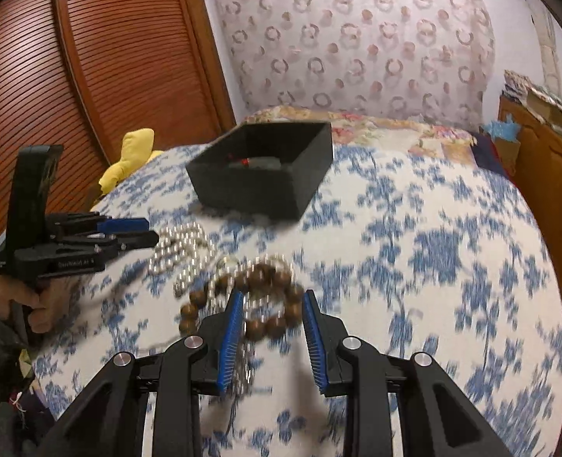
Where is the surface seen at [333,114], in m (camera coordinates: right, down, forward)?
(0.319, -0.682, 1.291)

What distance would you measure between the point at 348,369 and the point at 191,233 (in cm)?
21.3

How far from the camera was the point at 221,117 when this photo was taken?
4.395 ft

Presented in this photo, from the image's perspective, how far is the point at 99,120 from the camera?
25.39 inches

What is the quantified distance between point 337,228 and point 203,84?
1316mm

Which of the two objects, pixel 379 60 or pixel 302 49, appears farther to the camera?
pixel 302 49

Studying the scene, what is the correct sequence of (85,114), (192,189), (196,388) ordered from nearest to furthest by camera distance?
(196,388) → (192,189) → (85,114)

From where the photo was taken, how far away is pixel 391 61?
4.575ft

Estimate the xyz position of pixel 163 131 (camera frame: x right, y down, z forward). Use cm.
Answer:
(-55.0, -46.5, 96.6)

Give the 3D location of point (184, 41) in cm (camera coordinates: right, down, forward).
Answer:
(-49.5, -99.9, 90.1)

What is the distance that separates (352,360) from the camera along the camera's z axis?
0.070 meters

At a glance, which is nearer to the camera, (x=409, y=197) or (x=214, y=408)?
(x=214, y=408)

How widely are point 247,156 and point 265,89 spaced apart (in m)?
2.026

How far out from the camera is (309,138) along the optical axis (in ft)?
0.947

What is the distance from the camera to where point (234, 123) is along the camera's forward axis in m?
2.230

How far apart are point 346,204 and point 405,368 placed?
188mm

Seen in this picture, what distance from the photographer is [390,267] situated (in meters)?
0.172

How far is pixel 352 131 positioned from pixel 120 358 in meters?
1.218

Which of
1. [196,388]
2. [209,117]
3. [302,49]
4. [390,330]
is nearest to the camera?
[196,388]

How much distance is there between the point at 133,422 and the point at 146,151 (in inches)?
29.94

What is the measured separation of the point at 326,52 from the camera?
1.539m

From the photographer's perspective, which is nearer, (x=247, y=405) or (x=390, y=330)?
(x=247, y=405)

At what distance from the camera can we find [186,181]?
1.124 feet
